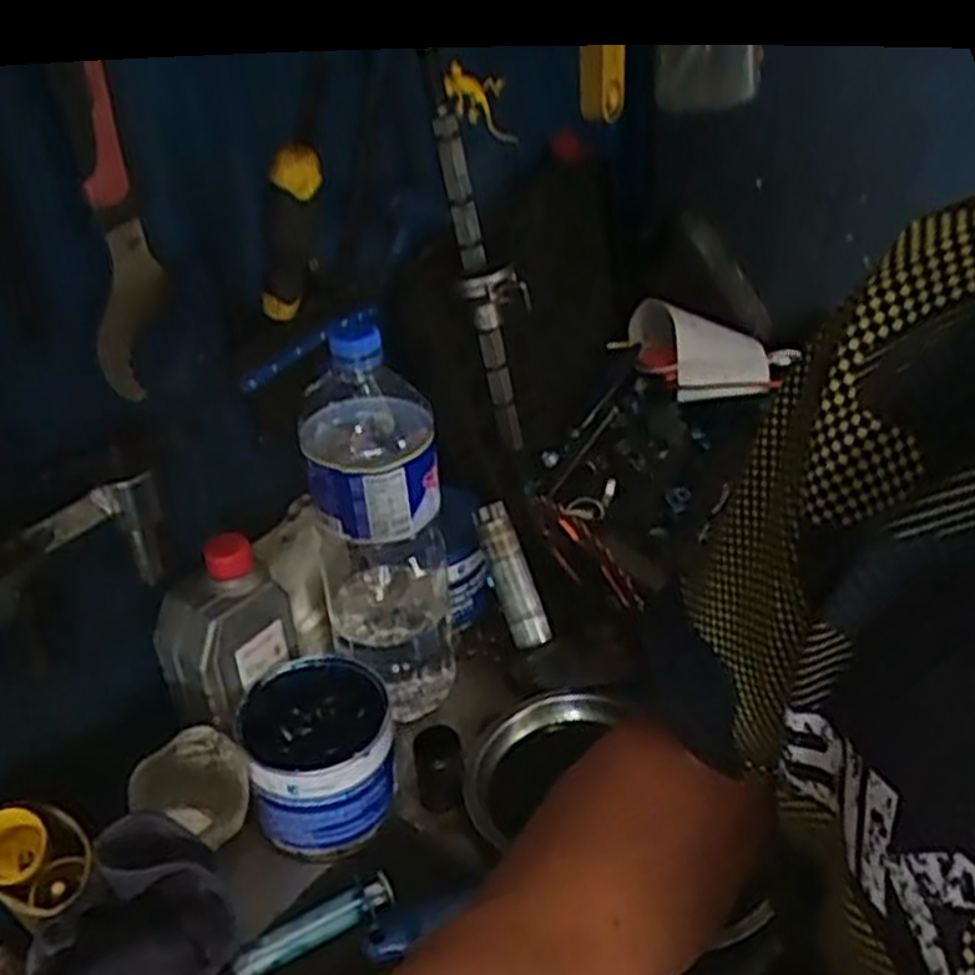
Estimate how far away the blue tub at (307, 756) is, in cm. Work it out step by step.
Edge pixels: (320, 655), (320, 859)
Real size ~ 14.1 cm
Size in the image = 859 - 655 = 204 px
Focal length ~ 960 px
Depth = focal length * real size / size in the image = 960 * 14.1 / 204 = 66.4 cm
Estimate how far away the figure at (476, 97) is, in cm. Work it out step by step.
Edge pixels: (450, 62), (516, 144)
Real size ~ 8.6 cm
Size in the image = sqrt((516 - 450)**2 + (144 - 62)**2) = 105 px
Depth = focal length * real size / size in the image = 960 * 8.6 / 105 = 78.6 cm
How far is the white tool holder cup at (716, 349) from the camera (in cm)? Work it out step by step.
Edge pixels: (627, 326), (779, 384)
Real size ~ 16.3 cm
Size in the image = sqrt((779 - 627)**2 + (384 - 326)**2) = 163 px
Depth = focal length * real size / size in the image = 960 * 16.3 / 163 = 96.0 cm
